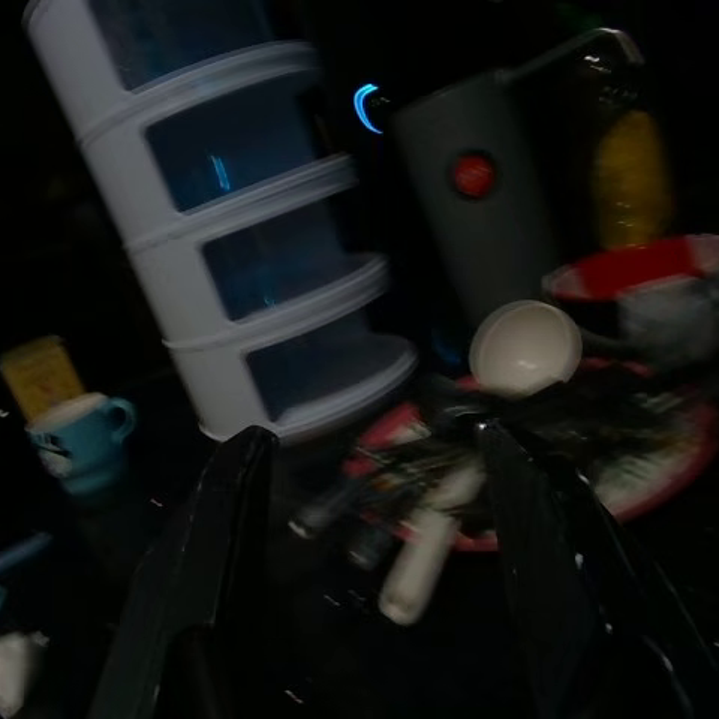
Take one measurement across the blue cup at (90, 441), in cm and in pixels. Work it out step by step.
Actual span ≈ 10.1 cm
Edges: (43, 465), (134, 419)
Span in pixels = √((134 − 43)² + (465 − 419)²) = 102 px
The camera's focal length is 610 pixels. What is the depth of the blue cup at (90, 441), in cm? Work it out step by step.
Distance = focal length × actual span ÷ span in pixels = 610 × 10.1 ÷ 102 = 60.4 cm
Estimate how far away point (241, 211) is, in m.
0.50
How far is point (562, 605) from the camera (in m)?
0.07
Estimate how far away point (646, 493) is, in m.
0.29
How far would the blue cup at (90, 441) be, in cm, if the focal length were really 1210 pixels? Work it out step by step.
Distance = focal length × actual span ÷ span in pixels = 1210 × 10.1 ÷ 102 = 119.8 cm
